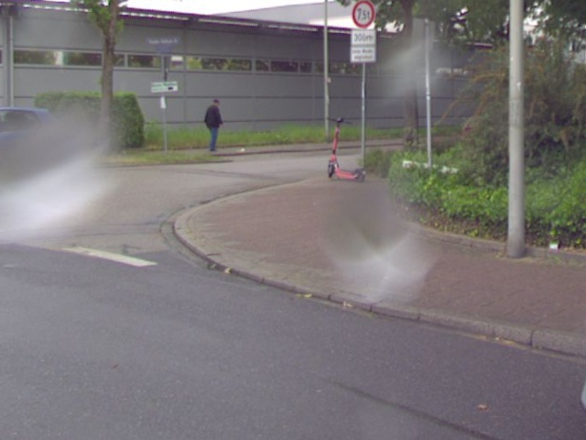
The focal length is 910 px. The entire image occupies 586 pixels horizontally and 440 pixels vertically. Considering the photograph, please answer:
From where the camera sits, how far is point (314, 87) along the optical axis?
140 feet

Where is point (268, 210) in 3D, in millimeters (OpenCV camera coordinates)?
(-359, -153, 14143)

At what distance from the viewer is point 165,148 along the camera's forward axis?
30441 mm

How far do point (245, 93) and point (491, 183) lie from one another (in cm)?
2945

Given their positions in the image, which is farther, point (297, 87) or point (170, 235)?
point (297, 87)

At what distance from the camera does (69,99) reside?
28416 millimetres

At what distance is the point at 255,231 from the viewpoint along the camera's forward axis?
11.4 m

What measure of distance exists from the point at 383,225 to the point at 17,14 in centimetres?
2405

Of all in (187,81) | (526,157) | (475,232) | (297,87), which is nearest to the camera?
(475,232)

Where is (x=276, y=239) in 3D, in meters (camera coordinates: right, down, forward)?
(-0.18, 0.21, 10.66)

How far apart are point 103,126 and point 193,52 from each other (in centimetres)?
1308

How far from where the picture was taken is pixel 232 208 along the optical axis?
14.4 m

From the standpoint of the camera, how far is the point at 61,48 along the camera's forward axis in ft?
109

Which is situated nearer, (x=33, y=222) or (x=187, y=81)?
(x=33, y=222)

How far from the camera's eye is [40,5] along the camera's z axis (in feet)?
102

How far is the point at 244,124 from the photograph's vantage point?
130ft

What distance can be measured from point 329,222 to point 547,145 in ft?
9.94

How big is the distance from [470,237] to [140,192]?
8.53 meters

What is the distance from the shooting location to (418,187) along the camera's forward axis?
35.7 ft

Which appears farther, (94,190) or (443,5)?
(443,5)

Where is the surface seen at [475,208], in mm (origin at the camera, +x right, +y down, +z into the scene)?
(1964, -117, 9734)

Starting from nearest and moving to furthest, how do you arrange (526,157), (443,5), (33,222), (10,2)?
(526,157) → (33,222) → (443,5) → (10,2)

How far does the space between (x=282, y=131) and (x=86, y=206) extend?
21678 mm
